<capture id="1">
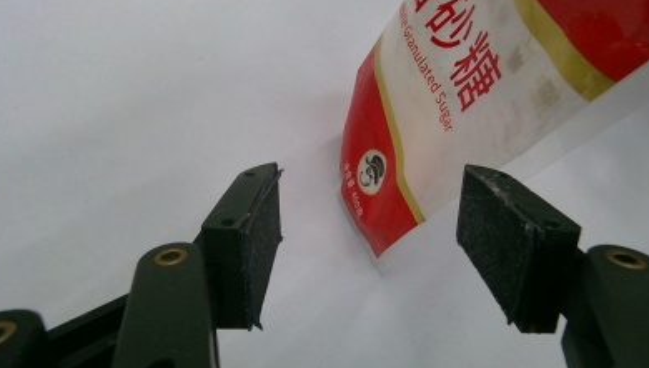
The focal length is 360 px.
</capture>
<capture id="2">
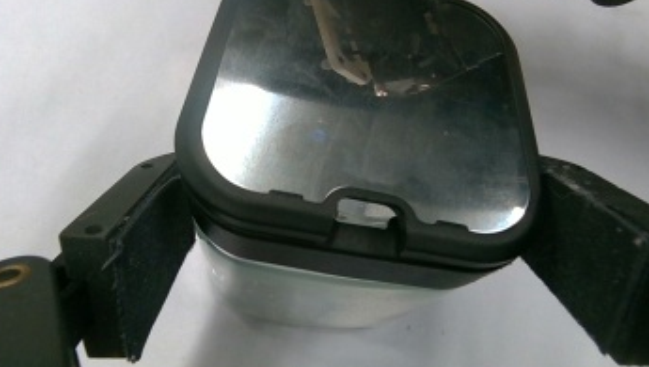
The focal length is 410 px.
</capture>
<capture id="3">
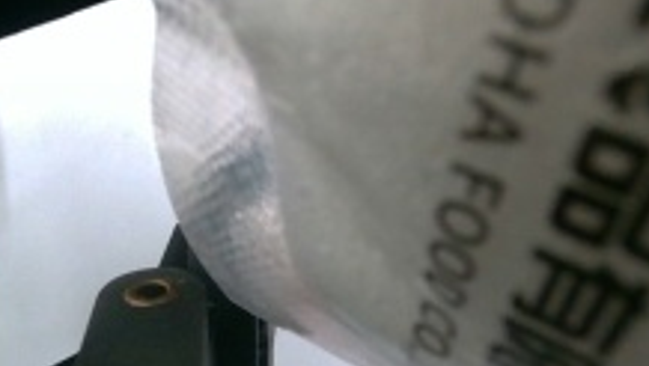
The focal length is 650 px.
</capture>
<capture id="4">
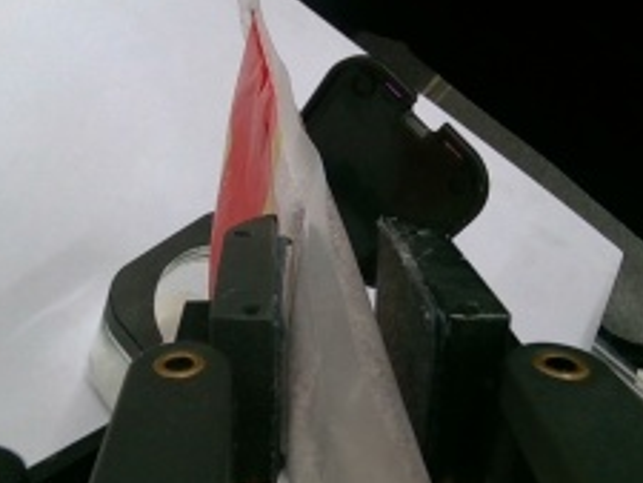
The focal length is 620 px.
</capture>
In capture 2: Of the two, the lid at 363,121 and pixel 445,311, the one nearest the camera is the lid at 363,121.
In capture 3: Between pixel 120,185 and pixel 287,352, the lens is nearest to pixel 287,352.
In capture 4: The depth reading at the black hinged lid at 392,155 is 22.5 centimetres.
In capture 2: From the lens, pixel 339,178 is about 7.5 centimetres away.
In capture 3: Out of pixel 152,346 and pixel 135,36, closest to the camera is pixel 152,346.
